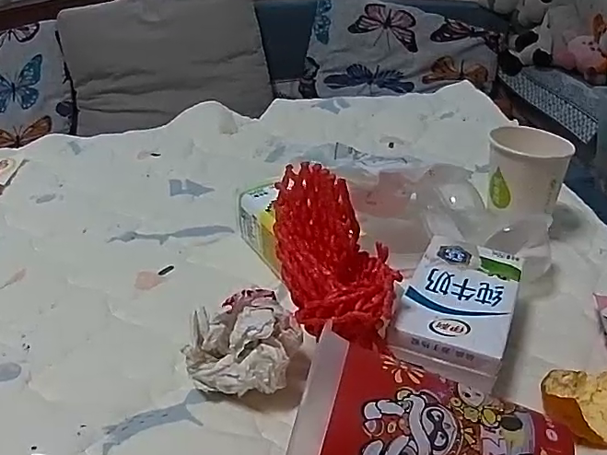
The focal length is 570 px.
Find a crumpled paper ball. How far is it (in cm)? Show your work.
Position in the image: (241, 343)
Endpoints: (230, 395), (259, 288)
Size in pixels = √((259 - 230)² + (395 - 288)²) = 111 px
True size ≈ 6.1 cm
Distance = focal length · true size / size in pixels = 570 · 6.1 / 111 = 31.3 cm
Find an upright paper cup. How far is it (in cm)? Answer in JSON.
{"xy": [528, 172], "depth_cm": 38.6}
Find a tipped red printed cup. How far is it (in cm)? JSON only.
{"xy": [416, 451], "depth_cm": 19.8}
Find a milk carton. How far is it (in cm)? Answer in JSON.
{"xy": [452, 313], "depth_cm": 29.8}
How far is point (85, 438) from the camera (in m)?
0.292
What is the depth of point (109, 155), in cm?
62.5
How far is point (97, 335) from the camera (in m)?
0.365
